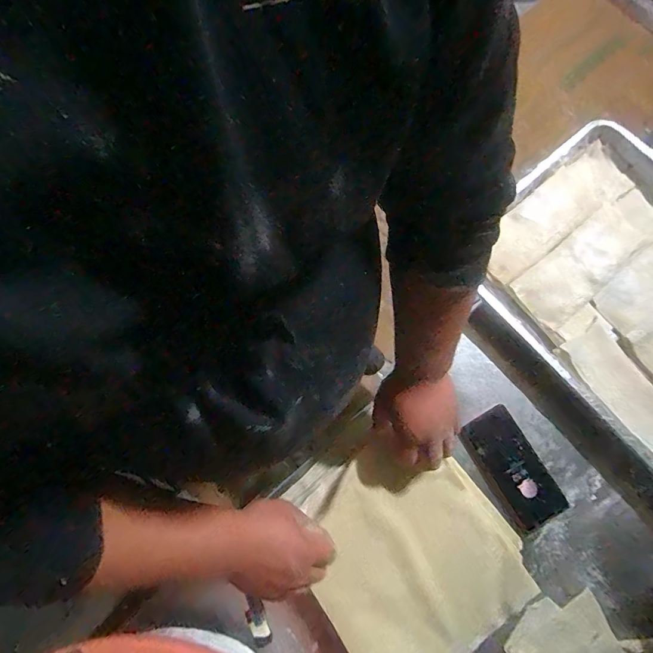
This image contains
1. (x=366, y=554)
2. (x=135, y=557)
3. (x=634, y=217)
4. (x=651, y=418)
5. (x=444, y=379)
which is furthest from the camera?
(x=634, y=217)

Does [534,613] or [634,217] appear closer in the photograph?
[534,613]

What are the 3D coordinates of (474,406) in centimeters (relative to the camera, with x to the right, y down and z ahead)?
(22.0, 11.9, 59.8)

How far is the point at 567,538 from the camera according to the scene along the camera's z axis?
21.60 inches

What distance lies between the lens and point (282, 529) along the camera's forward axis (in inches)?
16.90

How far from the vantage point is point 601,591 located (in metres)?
0.533

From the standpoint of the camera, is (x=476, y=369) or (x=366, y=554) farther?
(x=476, y=369)

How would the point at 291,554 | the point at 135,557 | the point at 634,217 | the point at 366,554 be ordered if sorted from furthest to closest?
the point at 634,217, the point at 366,554, the point at 291,554, the point at 135,557

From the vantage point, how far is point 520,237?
0.631 meters

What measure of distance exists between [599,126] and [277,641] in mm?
904

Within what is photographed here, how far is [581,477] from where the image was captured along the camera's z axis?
56.5cm

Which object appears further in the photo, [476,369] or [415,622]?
[476,369]

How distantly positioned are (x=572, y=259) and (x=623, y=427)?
9.98 inches

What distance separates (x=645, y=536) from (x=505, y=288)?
38.6 centimetres

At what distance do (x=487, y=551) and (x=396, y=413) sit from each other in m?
0.232

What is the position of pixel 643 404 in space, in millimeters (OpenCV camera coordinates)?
(464, 115, 586)

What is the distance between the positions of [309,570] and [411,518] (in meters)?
0.168

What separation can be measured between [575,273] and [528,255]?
2.95 inches

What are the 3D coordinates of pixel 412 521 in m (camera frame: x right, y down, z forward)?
(0.113, 0.258, 0.530)

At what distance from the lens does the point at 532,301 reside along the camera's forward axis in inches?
23.62

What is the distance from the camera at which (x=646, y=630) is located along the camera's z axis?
522mm

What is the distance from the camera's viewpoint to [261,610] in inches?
20.41

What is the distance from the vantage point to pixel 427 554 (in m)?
0.521
